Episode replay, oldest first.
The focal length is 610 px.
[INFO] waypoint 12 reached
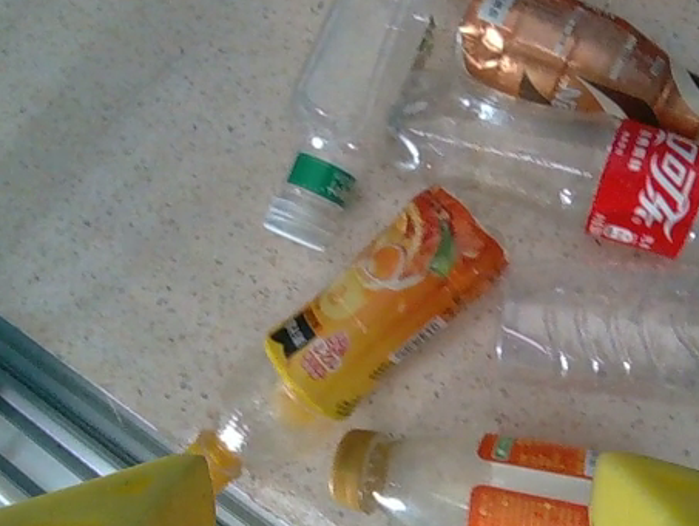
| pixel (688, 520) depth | 65 millimetres |
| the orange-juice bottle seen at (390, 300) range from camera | 294 millimetres |
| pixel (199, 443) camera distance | 325 millimetres |
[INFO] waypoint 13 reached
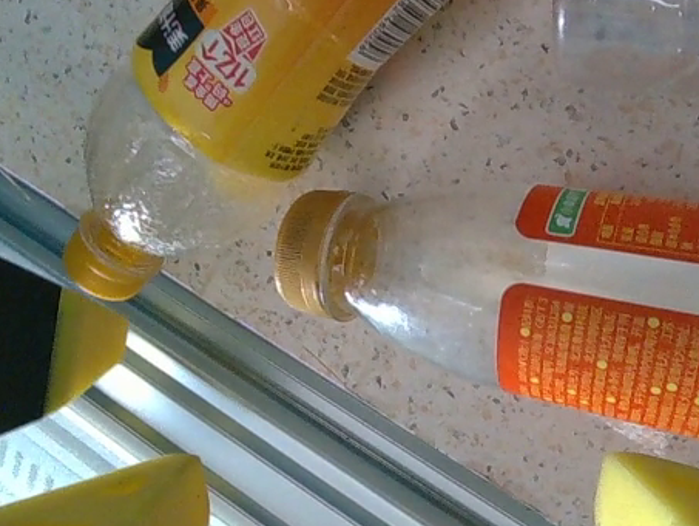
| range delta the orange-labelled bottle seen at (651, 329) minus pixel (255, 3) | -26 millimetres |
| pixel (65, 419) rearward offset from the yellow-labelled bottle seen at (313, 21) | 149 millimetres |
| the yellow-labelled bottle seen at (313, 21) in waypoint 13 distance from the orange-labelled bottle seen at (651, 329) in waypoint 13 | 108 millimetres |
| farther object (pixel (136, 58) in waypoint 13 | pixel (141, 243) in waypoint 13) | Pixel (141, 243) in waypoint 13 |
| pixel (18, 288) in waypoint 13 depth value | 161 millimetres |
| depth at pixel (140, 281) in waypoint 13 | 219 millimetres |
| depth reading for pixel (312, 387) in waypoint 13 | 238 millimetres |
